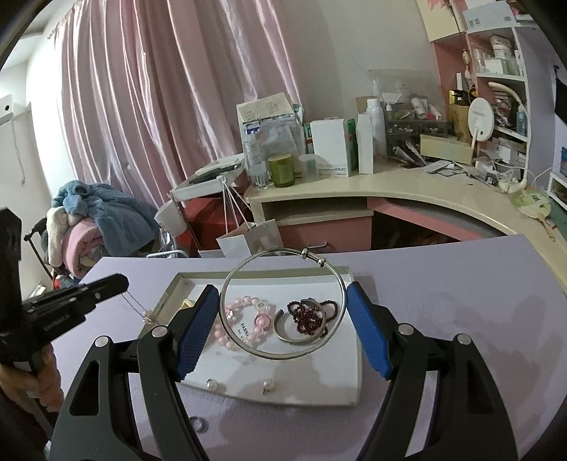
Input: How much farther away does pixel (329, 152) sit than pixel (402, 256)? Measure in cm. Leave out the unit.
Output: 34
Input: What's the depth to pixel (133, 307)? Measure in cm. Leave out the unit.
Output: 34
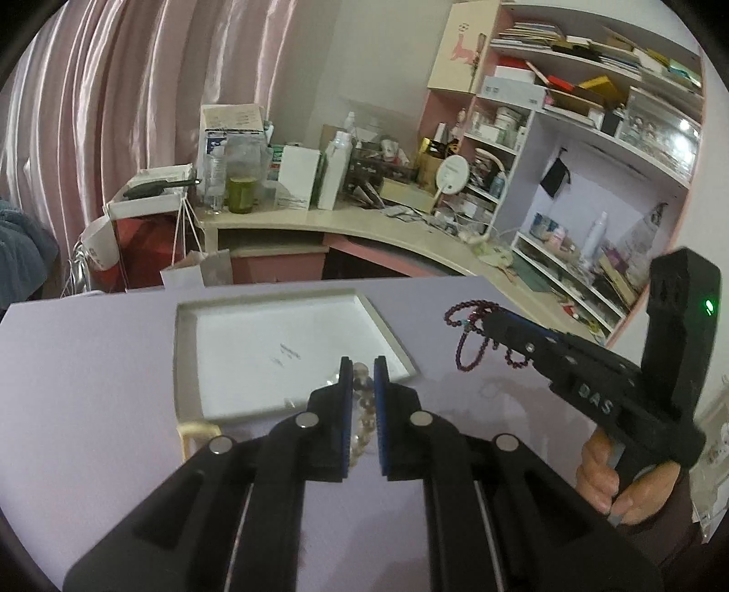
Input: How much farther away does pixel (387, 353) sit than pixel (213, 351)? Measure in cm. Leave out the unit.
Output: 8
Input: What's the depth to pixel (331, 88)? Measure in cm. Leave out the unit.
Output: 88
